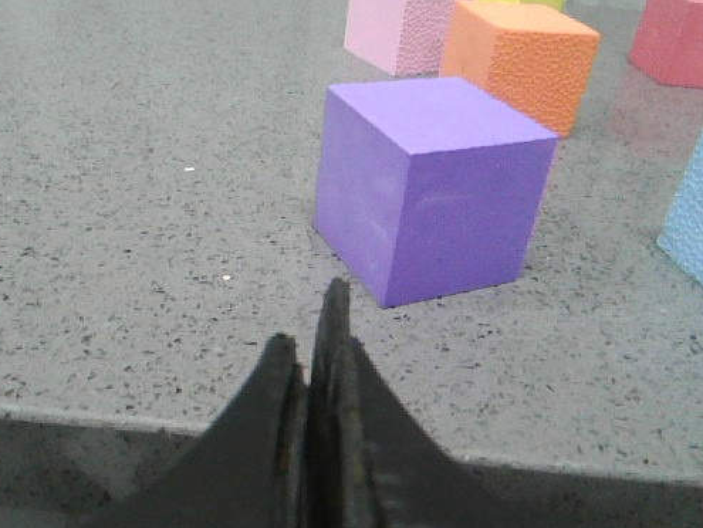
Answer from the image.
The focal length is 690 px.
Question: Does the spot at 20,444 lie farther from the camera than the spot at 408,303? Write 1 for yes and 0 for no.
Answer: 0

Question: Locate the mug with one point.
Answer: I can't answer that: there isn't a mug in the photo.

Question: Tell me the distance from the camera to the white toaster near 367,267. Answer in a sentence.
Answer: I can't answer that: there isn't a white toaster in the photo.

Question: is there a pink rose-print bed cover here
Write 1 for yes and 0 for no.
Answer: 0

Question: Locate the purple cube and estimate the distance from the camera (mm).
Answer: 431,185, 220 millimetres

